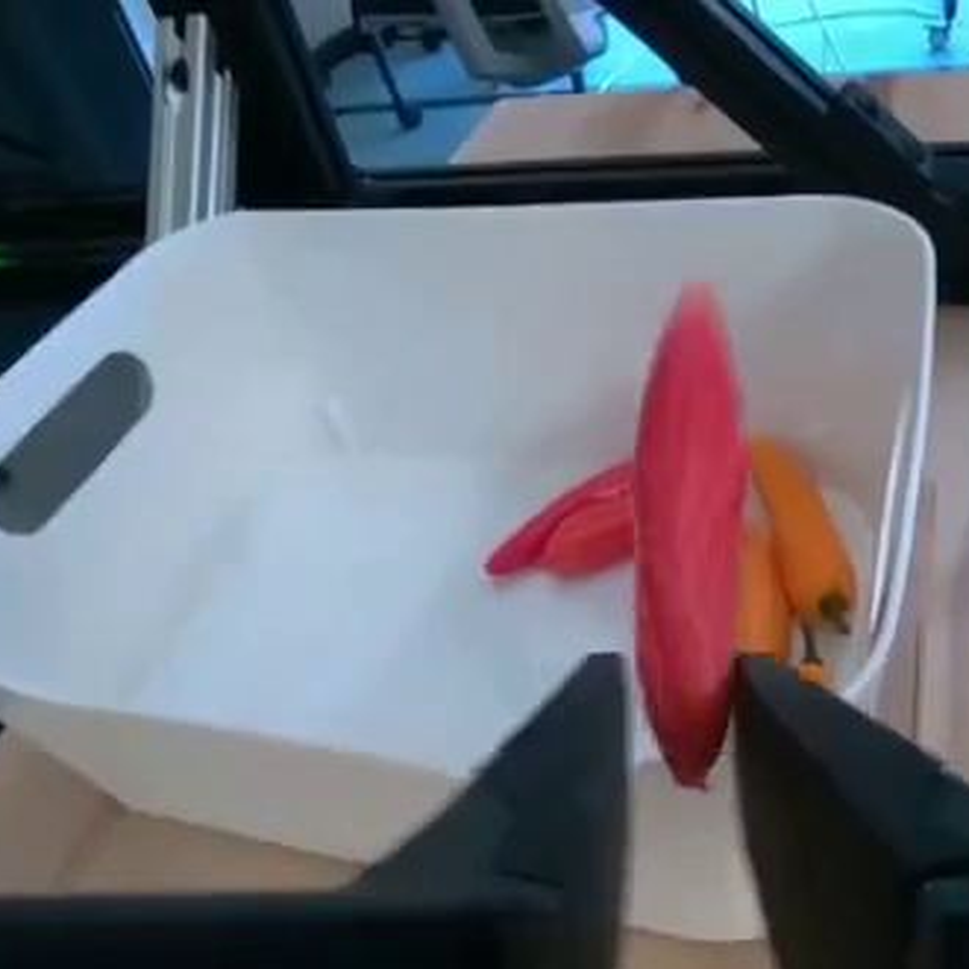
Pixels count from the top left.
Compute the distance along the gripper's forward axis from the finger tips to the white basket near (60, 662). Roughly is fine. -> 4in more.
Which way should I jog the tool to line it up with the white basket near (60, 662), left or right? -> The answer is left.
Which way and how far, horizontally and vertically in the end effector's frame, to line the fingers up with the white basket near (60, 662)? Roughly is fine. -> The gripper should go 5in to the left and 2in down.
